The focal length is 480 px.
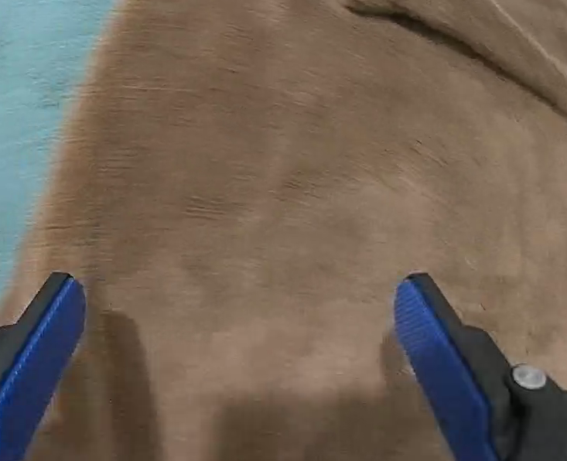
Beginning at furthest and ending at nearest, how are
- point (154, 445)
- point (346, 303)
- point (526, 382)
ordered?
point (346, 303)
point (154, 445)
point (526, 382)

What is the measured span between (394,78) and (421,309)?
0.128 m

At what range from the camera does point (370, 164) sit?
0.191 m

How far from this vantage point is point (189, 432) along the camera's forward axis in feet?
0.510

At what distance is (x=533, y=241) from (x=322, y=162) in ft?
0.392

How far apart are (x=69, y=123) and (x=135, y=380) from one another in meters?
0.092

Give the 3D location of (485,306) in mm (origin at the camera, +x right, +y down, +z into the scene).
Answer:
(92, 37, 203)

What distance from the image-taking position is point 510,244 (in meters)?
0.211

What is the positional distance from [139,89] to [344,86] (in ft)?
0.276

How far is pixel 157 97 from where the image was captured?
6.43 inches

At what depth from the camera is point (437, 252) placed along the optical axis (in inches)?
7.76

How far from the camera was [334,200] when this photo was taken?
0.602ft

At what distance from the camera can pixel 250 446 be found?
0.161 metres

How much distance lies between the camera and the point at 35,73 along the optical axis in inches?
6.40

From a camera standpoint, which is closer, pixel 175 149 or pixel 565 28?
pixel 175 149

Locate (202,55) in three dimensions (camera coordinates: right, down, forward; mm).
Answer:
(-31, -67, 172)

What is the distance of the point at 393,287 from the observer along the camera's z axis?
18.8 cm

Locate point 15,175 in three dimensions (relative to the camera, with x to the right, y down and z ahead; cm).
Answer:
(-9.9, -1.8, 15.7)

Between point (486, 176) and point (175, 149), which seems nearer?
point (175, 149)

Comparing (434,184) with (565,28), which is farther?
(565,28)

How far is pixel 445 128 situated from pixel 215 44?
0.109m

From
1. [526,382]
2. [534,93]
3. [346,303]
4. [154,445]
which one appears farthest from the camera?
[534,93]

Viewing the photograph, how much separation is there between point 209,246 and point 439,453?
0.445ft
